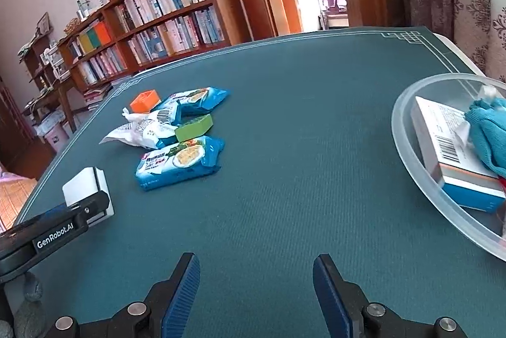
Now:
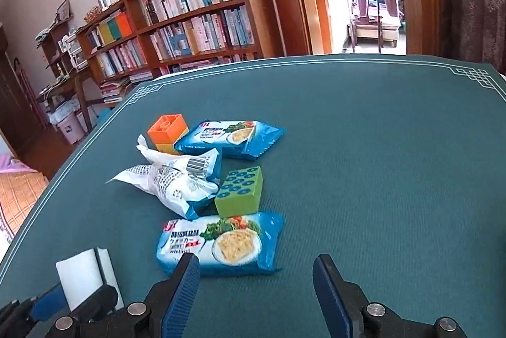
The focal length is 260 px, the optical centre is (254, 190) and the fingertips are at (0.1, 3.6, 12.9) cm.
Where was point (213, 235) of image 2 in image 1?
[174, 153]
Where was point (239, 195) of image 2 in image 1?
[190, 124]
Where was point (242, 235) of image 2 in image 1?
[192, 149]
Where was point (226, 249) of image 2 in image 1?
[182, 158]
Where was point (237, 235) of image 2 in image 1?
[189, 149]
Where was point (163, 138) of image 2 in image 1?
[142, 108]
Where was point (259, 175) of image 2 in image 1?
[208, 117]
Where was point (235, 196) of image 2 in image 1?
[188, 125]
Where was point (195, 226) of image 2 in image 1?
[162, 151]
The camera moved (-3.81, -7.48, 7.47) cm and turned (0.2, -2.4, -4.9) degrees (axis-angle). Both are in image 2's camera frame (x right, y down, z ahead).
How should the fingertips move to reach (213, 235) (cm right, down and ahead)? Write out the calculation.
Same point in image 1: (174, 153)
Lens distortion: small
With the camera's turn undone = (174, 153) rotated by (-0.2, 2.4, 4.9) degrees = (189, 148)
Disparity in y = 148 - 235 = -87 px
Pixels from centre = 148 - 190 = -42 px
Depth = (focal length * move down - pixels from centre * move ahead) / disparity = (260 * (-7.48) - (-42) * 7.47) / (-87) = (-1944.8 - (-313.74)) / (-87) = -1631.06 / (-87) = 18.7 cm
Right of the camera = (x - centre x) * depth / focal length = (213 - 254) * 18.7 / 260 = -2.9 cm
Down from the camera = (y - centre y) * depth / focal length = (235 - 190) * 18.7 / 260 = 3.2 cm
Offset = (right, down, depth) - fingertips = (-2.9, 3.2, 18.7) - (0.1, 3.6, 12.9) = (-3.0, -0.4, 5.8) cm
Between the fingers? no
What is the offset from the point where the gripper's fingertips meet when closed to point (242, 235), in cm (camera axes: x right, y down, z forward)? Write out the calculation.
Same point in image 1: (192, 149)
Lens distortion: small
With the camera's turn undone = (192, 149) rotated by (-0.2, 2.4, 4.9) degrees = (207, 146)
Disparity in y = 146 - 235 = -89 px
Pixels from centre = 146 - 190 = -44 px
Depth = (focal length * move down - pixels from centre * move ahead) / disparity = (260 * (-7.48) - (-44) * 7.47) / (-89) = (-1944.8 - (-328.68)) / (-89) = -1616.12 / (-89) = 18.2 cm
Right of the camera = (x - centre x) * depth / focal length = (242 - 254) * 18.2 / 260 = -0.8 cm
Down from the camera = (y - centre y) * depth / focal length = (235 - 190) * 18.2 / 260 = 3.1 cm
Offset = (right, down, depth) - fingertips = (-0.8, 3.1, 18.2) - (0.1, 3.6, 12.9) = (-0.9, -0.5, 5.3) cm
Between the fingers? no
